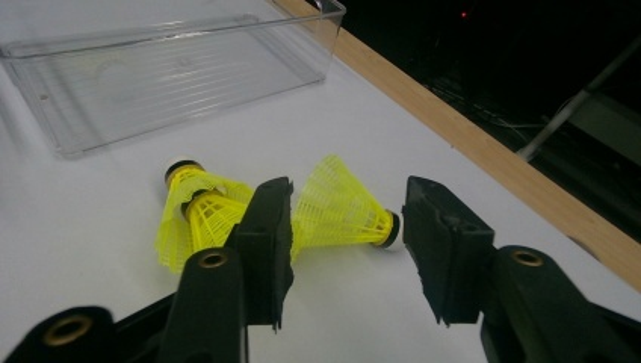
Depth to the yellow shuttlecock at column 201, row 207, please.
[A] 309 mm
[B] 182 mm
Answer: B
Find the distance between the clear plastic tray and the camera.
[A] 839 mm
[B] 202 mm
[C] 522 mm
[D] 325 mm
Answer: B
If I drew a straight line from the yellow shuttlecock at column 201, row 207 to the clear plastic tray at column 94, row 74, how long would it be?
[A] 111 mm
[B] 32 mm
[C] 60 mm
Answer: A
